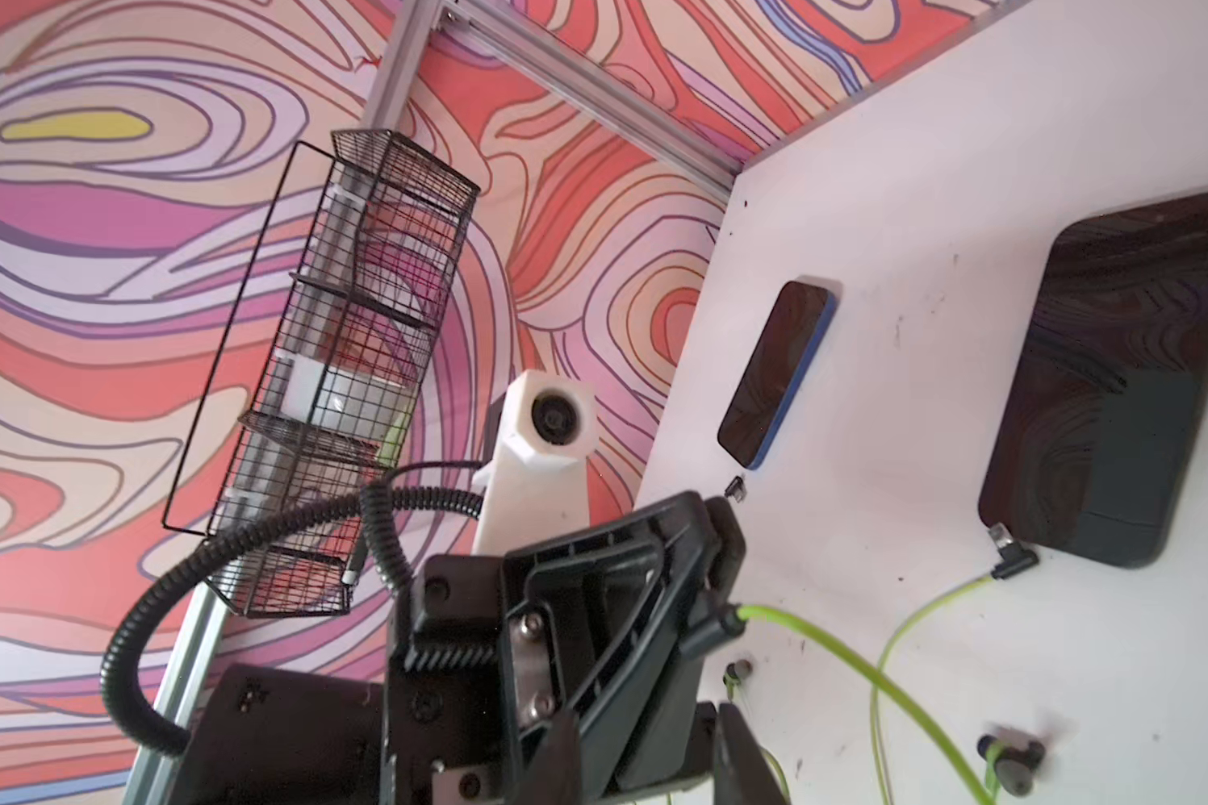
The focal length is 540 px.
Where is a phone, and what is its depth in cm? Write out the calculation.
Location: (1130, 310)
Edge pixels: (1063, 550), (1162, 203)
Size in pixels = √((1162 − 1063)² + (550 − 203)²) = 361 px
True size ≈ 15.1 cm
Distance from the camera = focal length × true size / size in pixels = 540 × 15.1 / 361 = 22.6 cm
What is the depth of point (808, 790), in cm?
31.7
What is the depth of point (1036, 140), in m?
0.317
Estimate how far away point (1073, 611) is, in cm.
23.1
